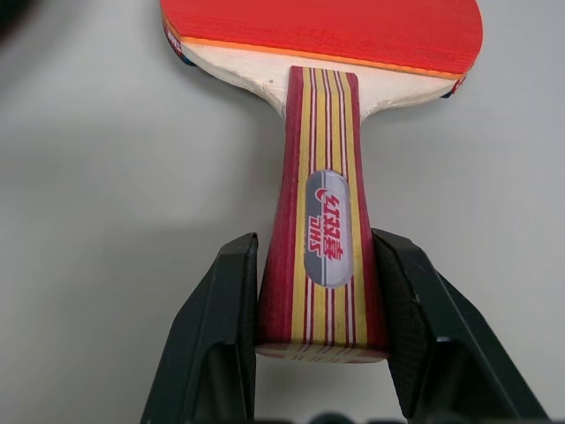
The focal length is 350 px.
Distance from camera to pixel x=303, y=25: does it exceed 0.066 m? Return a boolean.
True
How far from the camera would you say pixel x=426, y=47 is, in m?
0.137 m
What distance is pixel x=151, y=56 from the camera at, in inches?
6.2 in
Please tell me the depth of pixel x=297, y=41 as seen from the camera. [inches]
5.1 in
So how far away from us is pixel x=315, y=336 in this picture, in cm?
7.3 cm
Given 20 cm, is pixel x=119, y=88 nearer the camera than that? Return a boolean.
True
